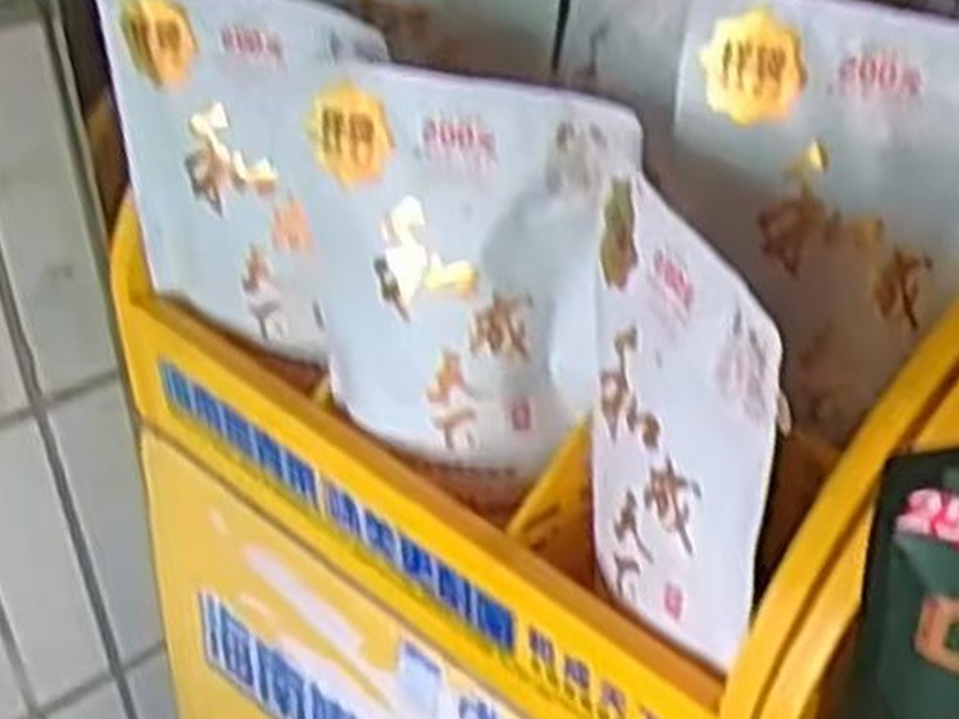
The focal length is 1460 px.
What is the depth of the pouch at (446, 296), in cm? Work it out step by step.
Edges: (467, 76), (467, 470)
Actual span ≈ 19.5 cm
Apparent span = 470 - 76 = 394 px
Distance = focal length · actual span / apparent span = 1460 · 19.5 / 394 = 72.3 cm
